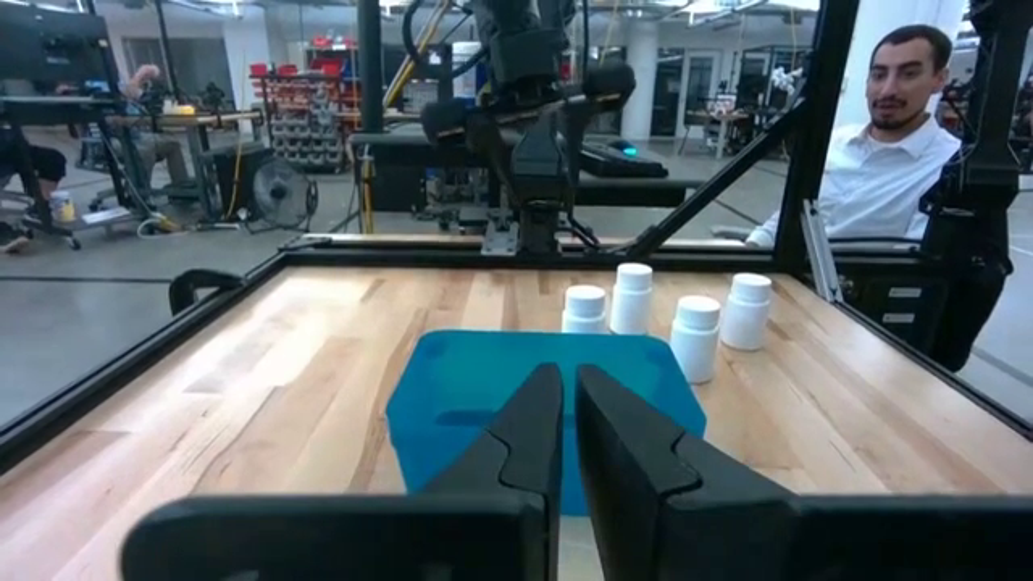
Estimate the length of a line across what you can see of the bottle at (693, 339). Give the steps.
Actual size ≈ 4.1 cm
Edge pixels: (670, 337), (717, 341)
Size in the image = √((717 - 670)² + (341 - 337)²) = 47 px
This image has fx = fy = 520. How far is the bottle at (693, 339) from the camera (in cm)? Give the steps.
Distance = focal length · actual size / size in the image = 520 · 4.1 / 47 = 45.4 cm
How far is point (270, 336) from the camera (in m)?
0.57
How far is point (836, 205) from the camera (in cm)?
118.9
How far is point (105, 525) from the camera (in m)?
0.32
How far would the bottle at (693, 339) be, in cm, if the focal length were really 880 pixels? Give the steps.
Distance = focal length · actual size / size in the image = 880 · 4.1 / 47 = 76.8 cm
